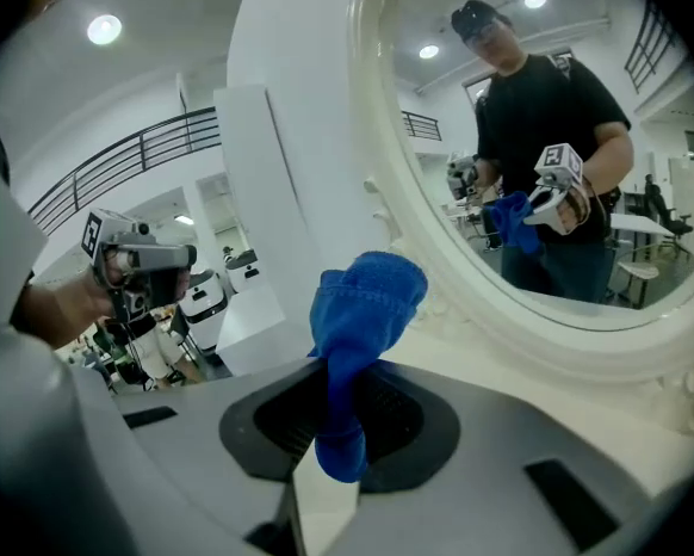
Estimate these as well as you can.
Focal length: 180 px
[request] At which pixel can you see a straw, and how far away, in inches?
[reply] I can't spot any straw.
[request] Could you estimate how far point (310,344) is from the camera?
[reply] The range from the camera to point (310,344) is 36.3 inches.
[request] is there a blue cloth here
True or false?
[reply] true
